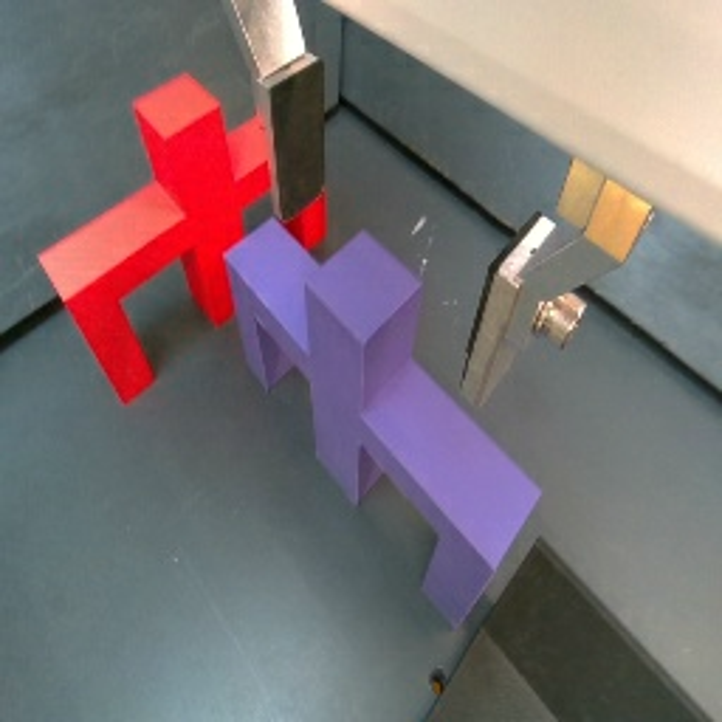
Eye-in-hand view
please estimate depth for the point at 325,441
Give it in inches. 8 inches.
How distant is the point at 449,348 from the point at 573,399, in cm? 7 centimetres.
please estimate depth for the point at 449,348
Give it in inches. 11 inches.
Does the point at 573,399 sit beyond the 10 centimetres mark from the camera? Yes.
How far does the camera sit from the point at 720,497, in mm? 229 millimetres.
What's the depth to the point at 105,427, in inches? 10 inches.
